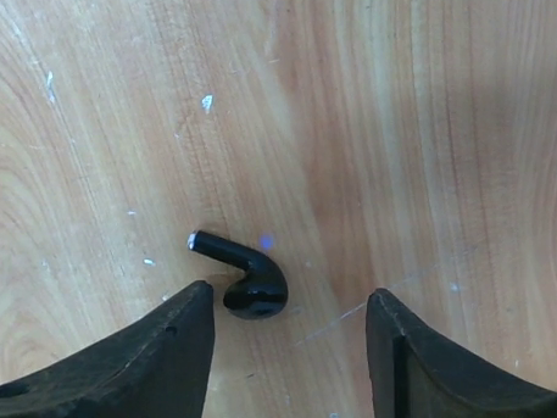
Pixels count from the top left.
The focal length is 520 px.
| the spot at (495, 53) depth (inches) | 5 |
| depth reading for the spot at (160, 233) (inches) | 6 |
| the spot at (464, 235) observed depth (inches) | 6 |
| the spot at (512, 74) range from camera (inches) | 6 |
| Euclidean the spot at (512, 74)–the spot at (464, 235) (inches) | 2 |
